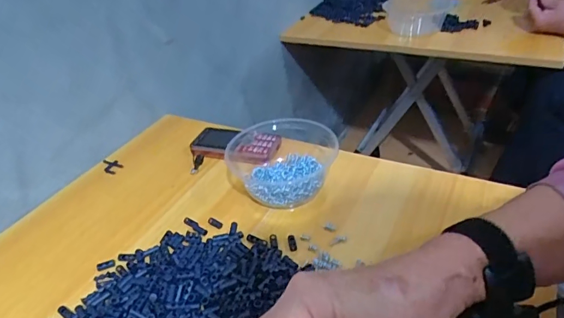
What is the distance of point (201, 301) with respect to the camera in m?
0.392

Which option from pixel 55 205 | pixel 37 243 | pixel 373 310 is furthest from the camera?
pixel 55 205

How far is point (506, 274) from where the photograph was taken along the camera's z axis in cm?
26.5

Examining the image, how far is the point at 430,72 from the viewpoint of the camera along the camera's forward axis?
1.212 metres

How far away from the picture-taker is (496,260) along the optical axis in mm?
269

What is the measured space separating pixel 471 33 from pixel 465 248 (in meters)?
0.807

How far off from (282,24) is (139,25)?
100.8 cm

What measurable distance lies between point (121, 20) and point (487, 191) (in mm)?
554

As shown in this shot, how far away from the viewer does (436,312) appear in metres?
0.242

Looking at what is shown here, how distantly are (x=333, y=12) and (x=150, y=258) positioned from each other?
0.984 m

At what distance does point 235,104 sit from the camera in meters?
0.909

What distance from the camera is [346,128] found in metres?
1.562

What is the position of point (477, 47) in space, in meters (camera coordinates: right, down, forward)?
(0.438, -0.250, 0.933)

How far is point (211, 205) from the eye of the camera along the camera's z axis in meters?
0.525

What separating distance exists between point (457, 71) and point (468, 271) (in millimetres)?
1135

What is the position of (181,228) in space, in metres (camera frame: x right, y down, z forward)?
(-0.119, 0.082, 0.493)

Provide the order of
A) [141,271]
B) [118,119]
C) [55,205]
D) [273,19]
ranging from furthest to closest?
[273,19], [118,119], [55,205], [141,271]

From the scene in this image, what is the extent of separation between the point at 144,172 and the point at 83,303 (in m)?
0.228

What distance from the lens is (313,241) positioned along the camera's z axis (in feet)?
1.493

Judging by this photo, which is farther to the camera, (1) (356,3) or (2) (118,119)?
(1) (356,3)

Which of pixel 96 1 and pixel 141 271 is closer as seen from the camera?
pixel 141 271

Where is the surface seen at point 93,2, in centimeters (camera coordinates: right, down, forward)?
(-26.1, -21.6, 57.7)

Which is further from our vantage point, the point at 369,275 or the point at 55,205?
the point at 55,205
